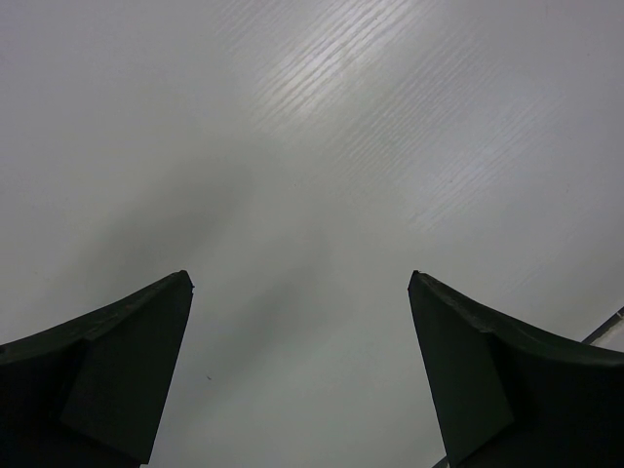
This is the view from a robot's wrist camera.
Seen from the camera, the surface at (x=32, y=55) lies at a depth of 218mm.
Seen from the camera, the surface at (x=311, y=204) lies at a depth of 264mm.
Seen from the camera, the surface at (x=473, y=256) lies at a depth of 292mm.
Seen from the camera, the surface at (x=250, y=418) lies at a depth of 299mm.
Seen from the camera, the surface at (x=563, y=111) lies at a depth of 274mm.
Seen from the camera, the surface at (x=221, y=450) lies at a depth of 302mm.
